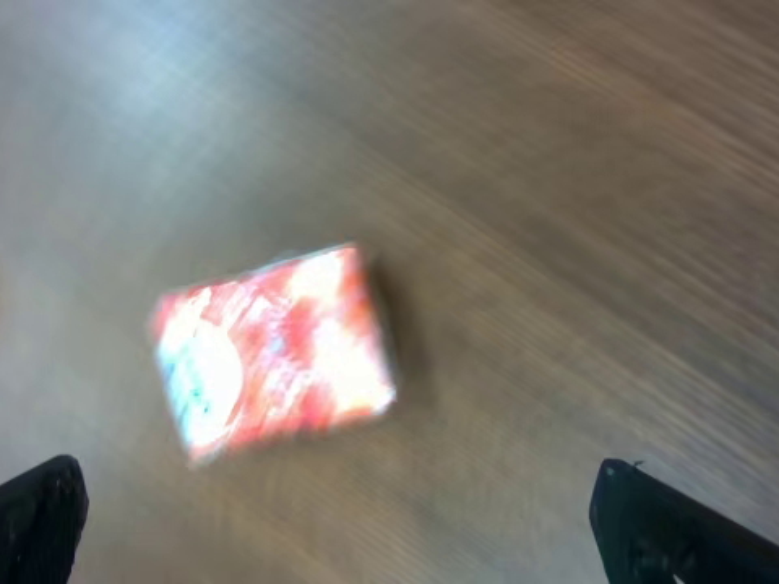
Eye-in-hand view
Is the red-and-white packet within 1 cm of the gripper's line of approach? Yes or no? No
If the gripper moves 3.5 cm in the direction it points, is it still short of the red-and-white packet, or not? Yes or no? Yes
